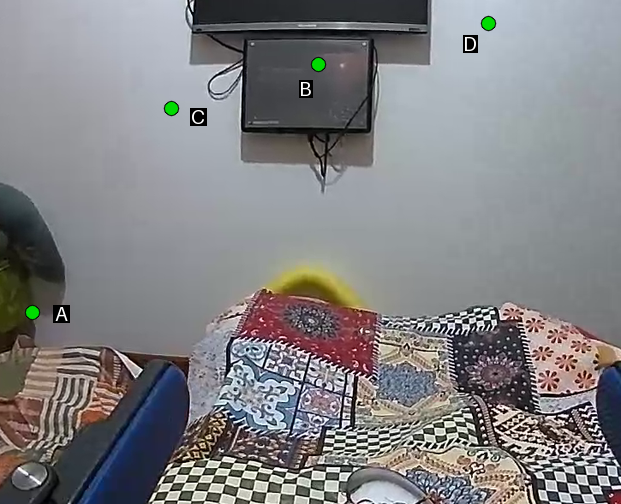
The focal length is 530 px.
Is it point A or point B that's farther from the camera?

point A

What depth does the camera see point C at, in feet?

about 5.4 ft

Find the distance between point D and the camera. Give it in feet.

about 4.9 ft

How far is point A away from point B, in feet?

about 4.6 ft

